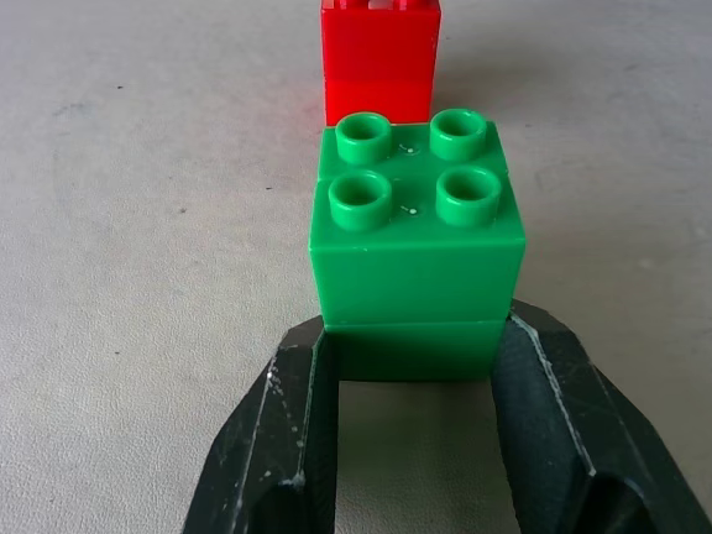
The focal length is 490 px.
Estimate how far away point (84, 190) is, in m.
0.140
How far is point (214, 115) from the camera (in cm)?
16.4
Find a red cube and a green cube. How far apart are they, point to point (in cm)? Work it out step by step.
Red cube: pixel (380, 63), depth ≈ 13.6 cm
Green cube: pixel (417, 254), depth ≈ 7.6 cm
Offset in the image plane ≈ 6.0 cm
Depth offset = 13.6 − 7.6 = 6.0 cm
Straight-line distance = √(offset in the image plane² + depth offset²) = √(6.0² + 6.0²) = 8.5 cm
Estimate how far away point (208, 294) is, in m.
0.116
